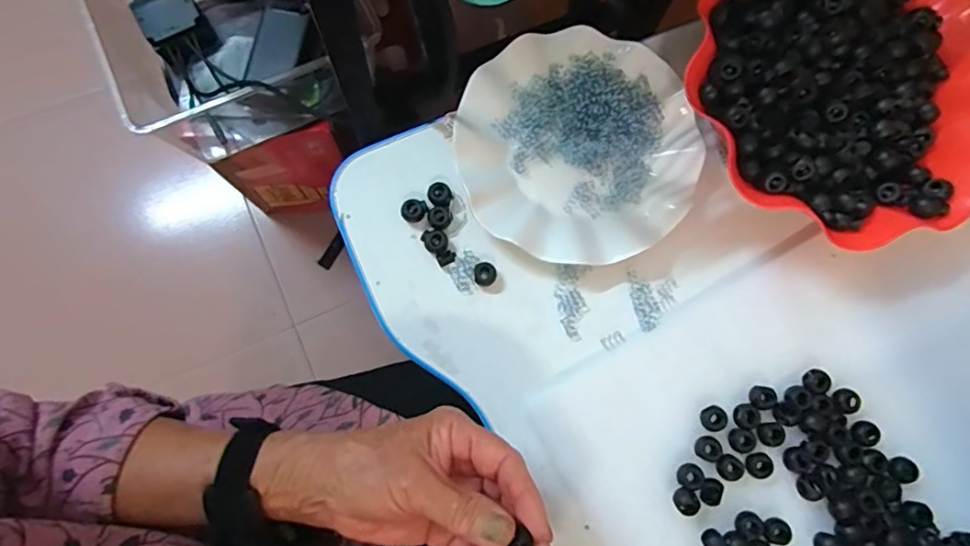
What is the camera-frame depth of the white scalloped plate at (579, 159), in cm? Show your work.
Opposite edges: (452, 145), (706, 145)
True span across the line of sight ≈ 19.3 cm
Span in the image = 706 - 452 = 254 px
Focal length ≈ 550 px
Depth = focal length × true span / span in the image = 550 × 19.3 / 254 = 41.8 cm
